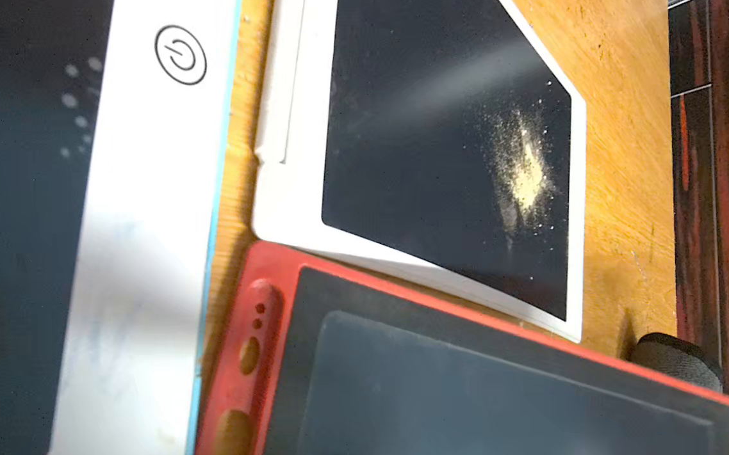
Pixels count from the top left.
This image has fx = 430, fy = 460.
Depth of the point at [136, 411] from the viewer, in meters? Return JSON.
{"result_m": 0.08}
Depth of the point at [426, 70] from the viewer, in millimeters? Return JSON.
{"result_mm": 184}
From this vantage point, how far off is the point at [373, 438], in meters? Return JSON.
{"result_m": 0.11}
